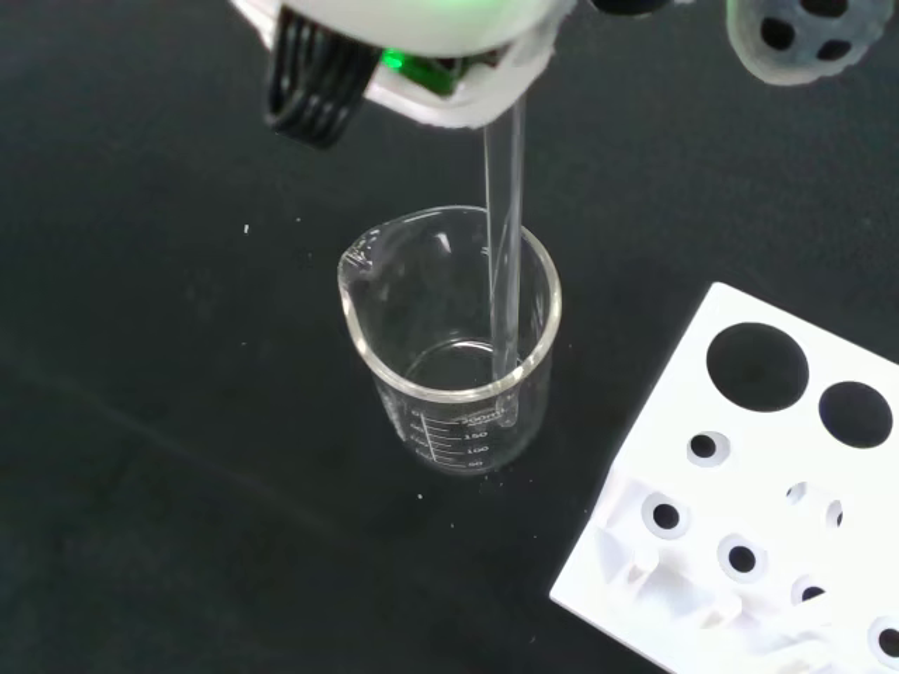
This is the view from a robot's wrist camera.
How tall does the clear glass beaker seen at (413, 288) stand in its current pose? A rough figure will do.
4 inches.
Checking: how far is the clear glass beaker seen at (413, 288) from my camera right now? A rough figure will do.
12 inches.
